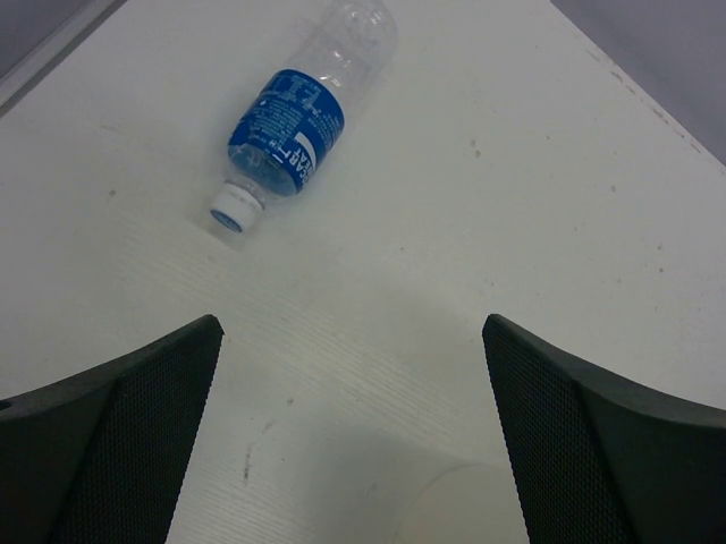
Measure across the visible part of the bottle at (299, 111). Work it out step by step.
Physical span ≈ 5.9 cm
Endpoints: (265, 87), (337, 137)
Span in pixels = √((337 - 265)² + (137 - 87)²) = 88 px
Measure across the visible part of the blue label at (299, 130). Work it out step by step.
Physical span ≈ 5.8 cm
Endpoints: (255, 101), (328, 150)
Span in pixels = √((328 - 255)² + (150 - 101)²) = 88 px
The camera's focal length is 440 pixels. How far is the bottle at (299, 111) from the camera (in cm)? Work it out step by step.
Depth = focal length · physical span / span in pixels = 440 · 5.9 / 88 = 29.5 cm
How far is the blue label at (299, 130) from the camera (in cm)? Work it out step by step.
Depth = focal length · physical span / span in pixels = 440 · 5.8 / 88 = 29.0 cm
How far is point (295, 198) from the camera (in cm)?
34.9
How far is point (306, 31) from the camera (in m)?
0.38
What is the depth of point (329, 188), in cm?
36.2
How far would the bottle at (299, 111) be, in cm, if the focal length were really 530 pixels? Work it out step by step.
Depth = focal length · physical span / span in pixels = 530 · 5.9 / 88 = 35.5 cm
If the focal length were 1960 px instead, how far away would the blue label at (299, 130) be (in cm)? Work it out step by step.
Depth = focal length · physical span / span in pixels = 1960 · 5.8 / 88 = 129.2 cm
